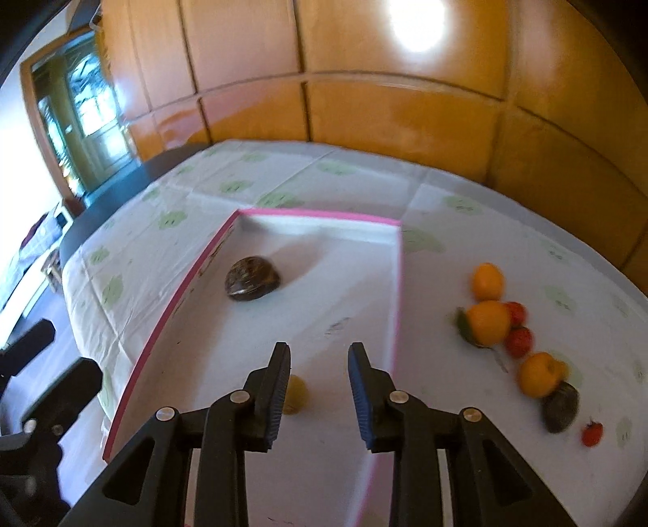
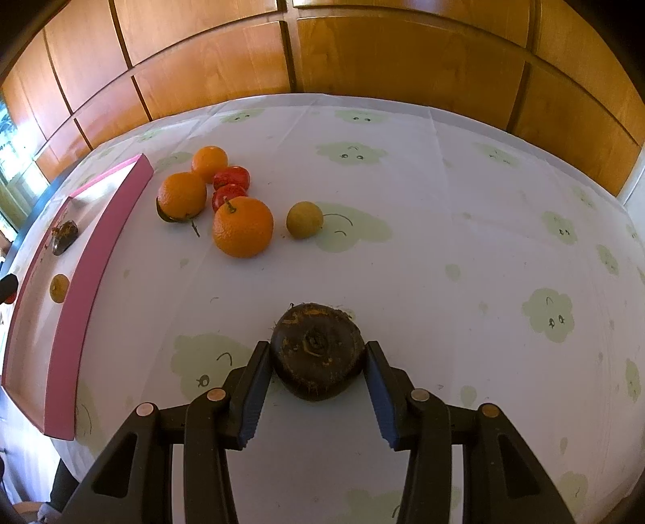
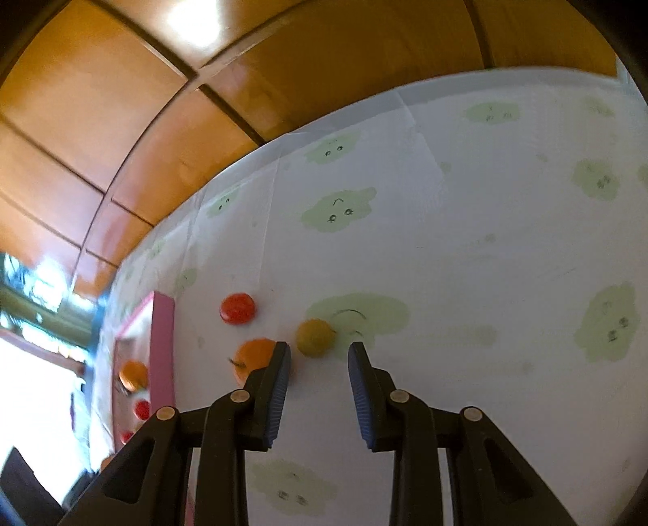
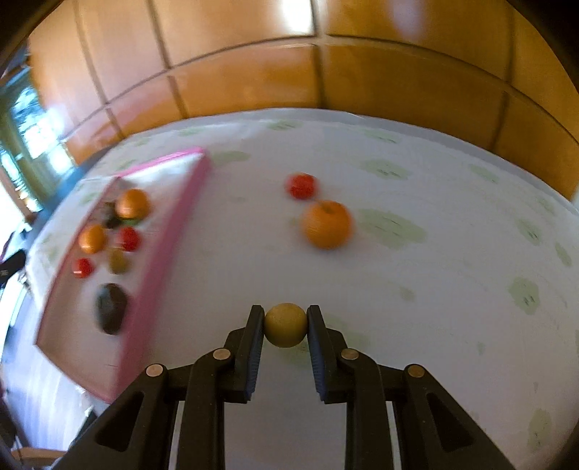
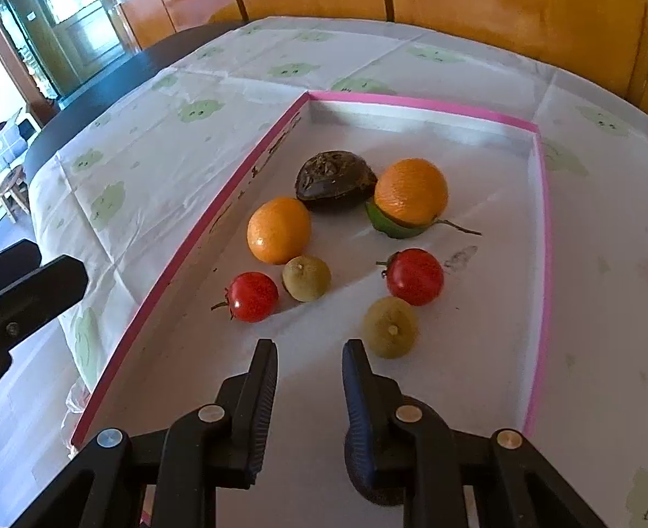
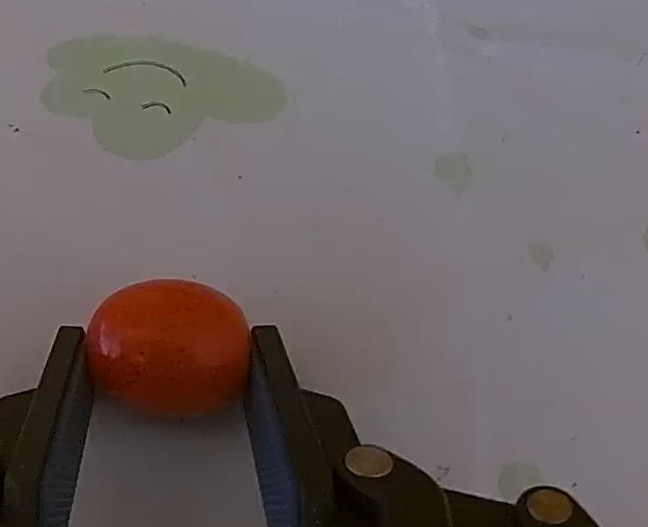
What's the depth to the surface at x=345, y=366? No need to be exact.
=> roughly 133 mm
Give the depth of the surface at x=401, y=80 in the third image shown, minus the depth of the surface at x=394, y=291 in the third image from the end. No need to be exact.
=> 91 mm
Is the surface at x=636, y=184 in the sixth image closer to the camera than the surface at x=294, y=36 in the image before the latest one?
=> yes
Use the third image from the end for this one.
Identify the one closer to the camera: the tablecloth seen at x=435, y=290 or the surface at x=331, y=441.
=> the surface at x=331, y=441
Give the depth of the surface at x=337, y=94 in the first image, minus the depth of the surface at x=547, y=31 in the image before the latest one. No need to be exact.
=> 96 mm
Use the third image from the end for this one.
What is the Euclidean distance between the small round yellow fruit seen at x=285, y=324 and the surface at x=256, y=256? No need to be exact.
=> roughly 90 mm
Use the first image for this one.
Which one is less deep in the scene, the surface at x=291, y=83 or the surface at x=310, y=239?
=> the surface at x=310, y=239
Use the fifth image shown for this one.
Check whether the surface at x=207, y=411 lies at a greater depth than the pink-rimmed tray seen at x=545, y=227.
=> no
